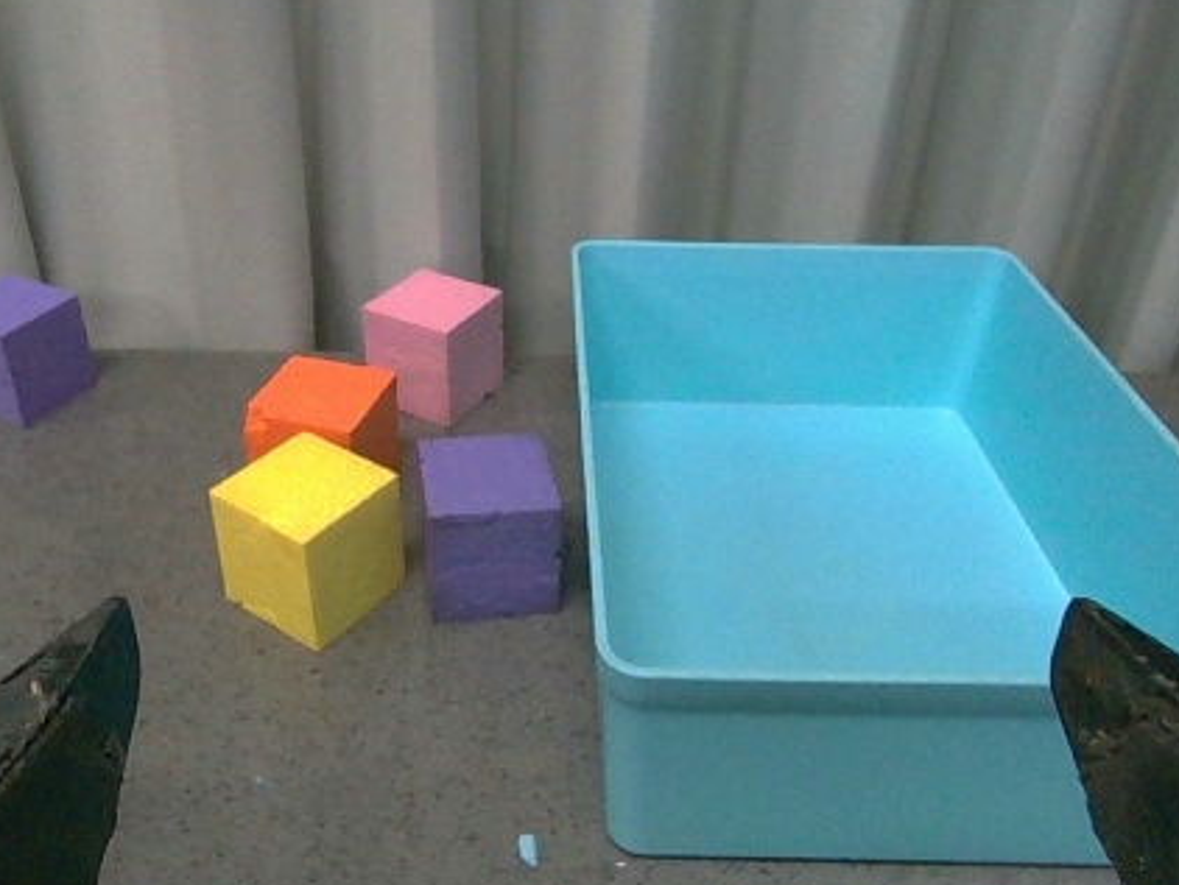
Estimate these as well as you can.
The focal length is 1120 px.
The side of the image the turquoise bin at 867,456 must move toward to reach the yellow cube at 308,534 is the left.
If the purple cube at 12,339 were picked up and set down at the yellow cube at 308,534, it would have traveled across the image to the right.
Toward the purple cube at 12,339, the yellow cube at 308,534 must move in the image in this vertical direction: up.
